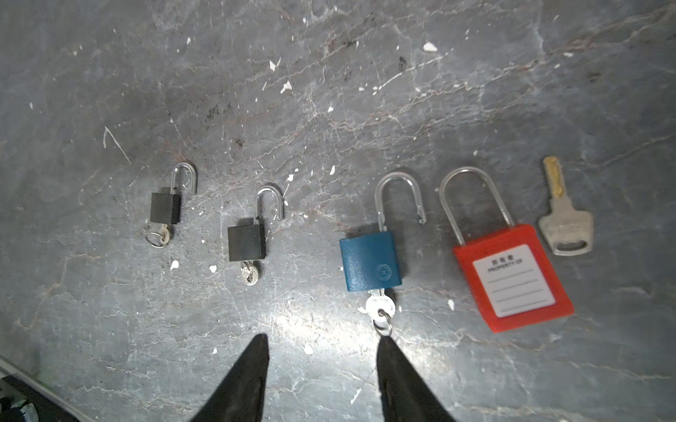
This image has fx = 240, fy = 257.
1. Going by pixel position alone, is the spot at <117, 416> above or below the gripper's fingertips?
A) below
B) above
A) below
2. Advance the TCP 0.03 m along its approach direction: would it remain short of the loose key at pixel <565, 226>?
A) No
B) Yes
B) Yes
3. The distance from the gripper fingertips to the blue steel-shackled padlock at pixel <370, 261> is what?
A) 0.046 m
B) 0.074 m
B) 0.074 m
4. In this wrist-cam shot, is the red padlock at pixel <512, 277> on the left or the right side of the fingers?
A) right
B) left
A) right
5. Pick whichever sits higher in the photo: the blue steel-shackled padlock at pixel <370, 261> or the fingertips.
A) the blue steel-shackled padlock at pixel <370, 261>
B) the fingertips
A) the blue steel-shackled padlock at pixel <370, 261>
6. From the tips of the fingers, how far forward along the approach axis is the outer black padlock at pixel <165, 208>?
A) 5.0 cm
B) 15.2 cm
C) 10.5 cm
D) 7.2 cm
B) 15.2 cm
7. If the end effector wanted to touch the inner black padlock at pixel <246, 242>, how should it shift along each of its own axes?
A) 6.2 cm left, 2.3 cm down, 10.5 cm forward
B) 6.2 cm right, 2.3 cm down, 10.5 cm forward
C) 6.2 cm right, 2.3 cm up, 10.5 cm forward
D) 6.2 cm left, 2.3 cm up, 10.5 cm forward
A) 6.2 cm left, 2.3 cm down, 10.5 cm forward
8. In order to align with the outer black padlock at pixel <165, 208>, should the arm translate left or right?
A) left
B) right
A) left
